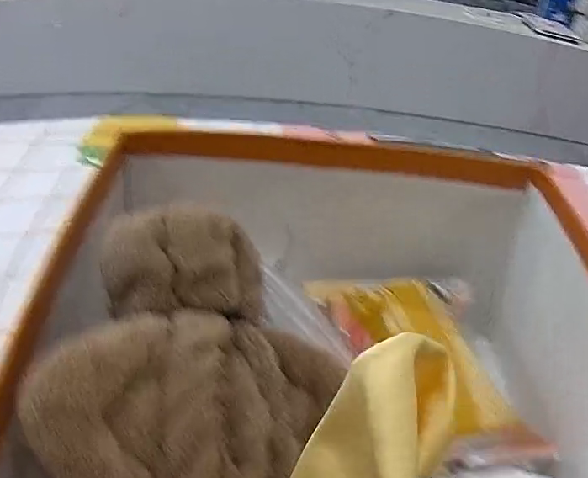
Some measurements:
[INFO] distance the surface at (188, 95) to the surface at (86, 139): 46.7 in
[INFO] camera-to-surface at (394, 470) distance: 4.6 in
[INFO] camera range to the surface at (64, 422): 6.1 in
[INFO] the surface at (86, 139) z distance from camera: 20.6 in
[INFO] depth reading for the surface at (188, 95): 65.6 in
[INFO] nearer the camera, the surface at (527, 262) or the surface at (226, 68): the surface at (527, 262)
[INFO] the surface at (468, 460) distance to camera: 9.6 in
